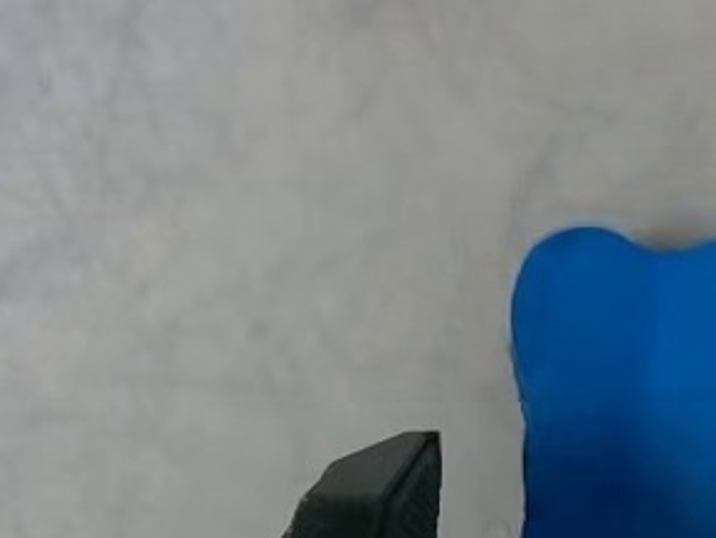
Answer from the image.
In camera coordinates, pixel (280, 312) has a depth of 14 centimetres.
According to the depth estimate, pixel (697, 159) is 13 centimetres from the camera.
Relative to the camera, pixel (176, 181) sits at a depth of 15 centimetres.
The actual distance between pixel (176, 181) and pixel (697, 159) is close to 7 centimetres.
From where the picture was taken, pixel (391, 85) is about 14 centimetres away.
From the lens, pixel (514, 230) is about 13 centimetres away.
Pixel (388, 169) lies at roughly 14 centimetres from the camera.
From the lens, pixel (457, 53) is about 14 centimetres away.
